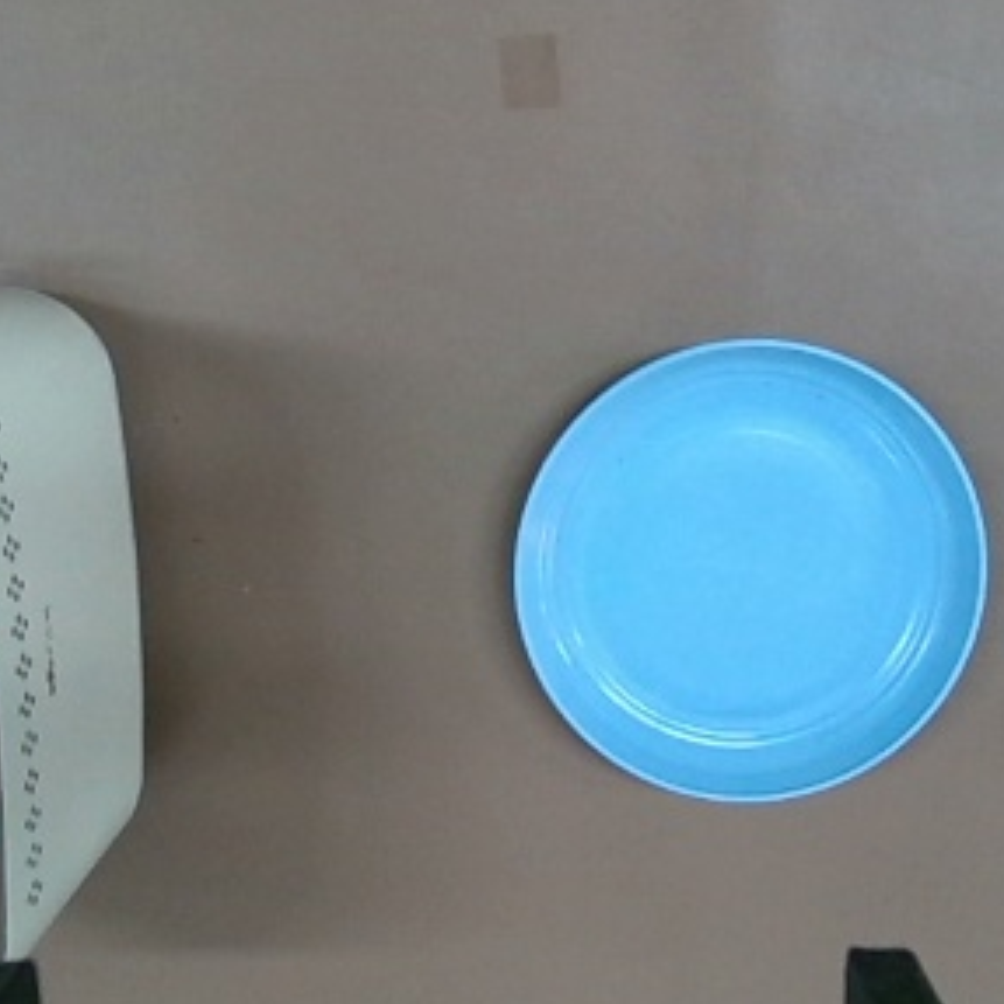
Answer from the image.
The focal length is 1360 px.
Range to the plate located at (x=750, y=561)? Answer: Around 0.584 m.
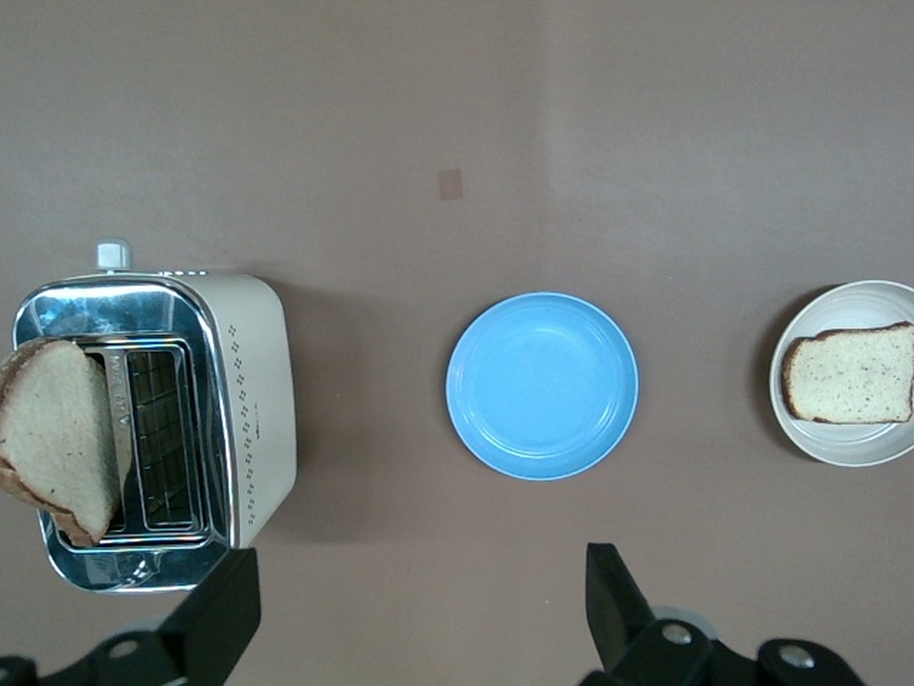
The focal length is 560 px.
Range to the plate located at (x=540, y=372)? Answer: Around 0.586 m.
